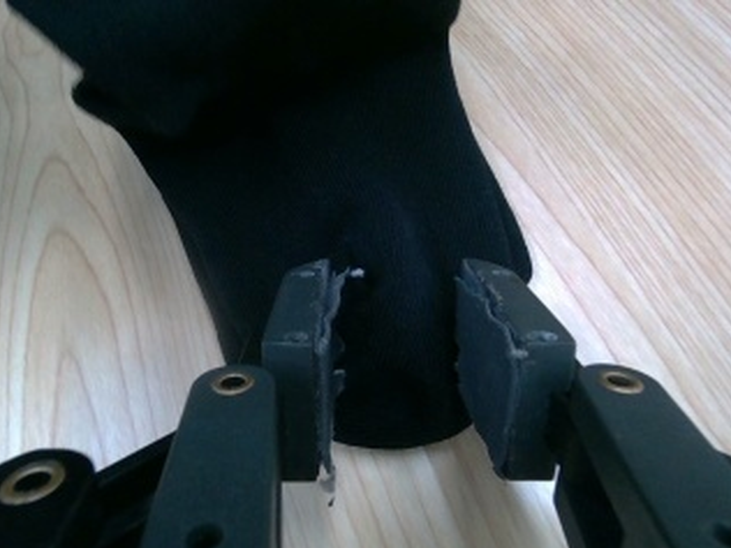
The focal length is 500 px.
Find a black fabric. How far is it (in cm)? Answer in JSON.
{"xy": [278, 102], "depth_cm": 13.8}
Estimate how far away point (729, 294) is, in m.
0.112
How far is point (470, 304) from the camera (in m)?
0.087
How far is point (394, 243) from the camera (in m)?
0.100
